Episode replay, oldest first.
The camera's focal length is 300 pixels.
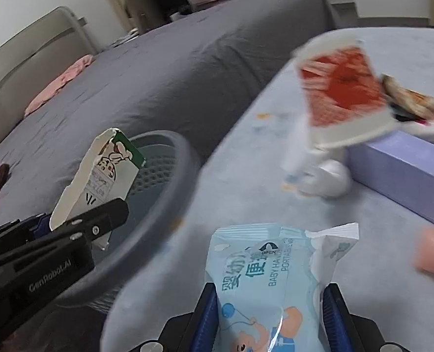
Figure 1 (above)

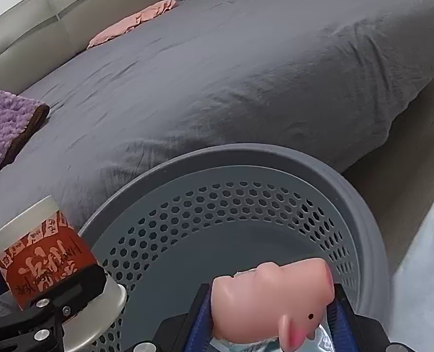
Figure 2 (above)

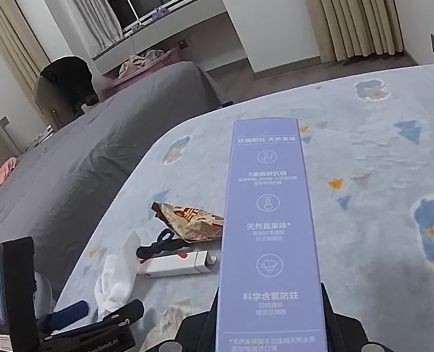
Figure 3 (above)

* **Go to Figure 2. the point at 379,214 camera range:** 71.5 cm.
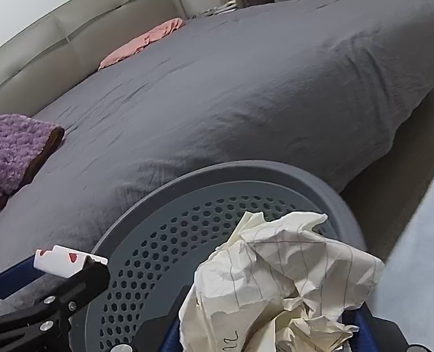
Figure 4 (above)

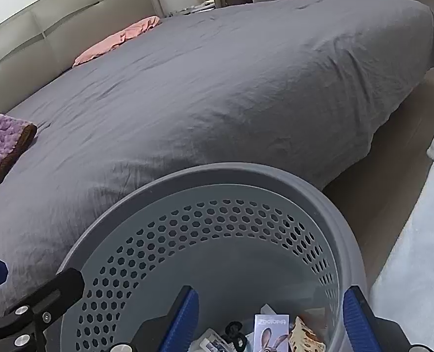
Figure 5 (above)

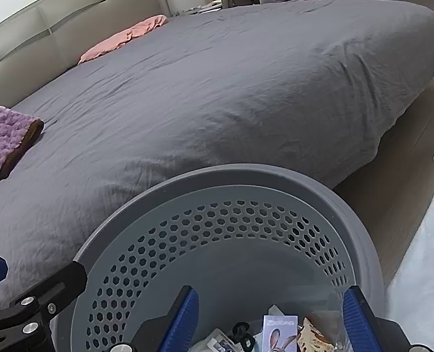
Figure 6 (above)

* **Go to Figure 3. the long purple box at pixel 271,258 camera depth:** 9.0 cm.
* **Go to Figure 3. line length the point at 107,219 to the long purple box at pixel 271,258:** 42.8 cm.
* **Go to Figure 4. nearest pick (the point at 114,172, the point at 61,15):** The point at 114,172.
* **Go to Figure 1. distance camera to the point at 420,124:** 22.9 cm.
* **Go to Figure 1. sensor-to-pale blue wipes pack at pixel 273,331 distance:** 9.0 cm.
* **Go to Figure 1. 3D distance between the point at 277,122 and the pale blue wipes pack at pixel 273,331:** 28.6 cm.
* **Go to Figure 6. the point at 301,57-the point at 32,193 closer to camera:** The point at 32,193.
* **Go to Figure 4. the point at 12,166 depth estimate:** 59.4 cm.
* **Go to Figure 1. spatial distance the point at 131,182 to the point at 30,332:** 42.6 cm.
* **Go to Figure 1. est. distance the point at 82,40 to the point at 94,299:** 265.3 cm.
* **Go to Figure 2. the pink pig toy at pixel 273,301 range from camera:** 9.1 cm.
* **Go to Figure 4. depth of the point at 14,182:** 59.0 cm.
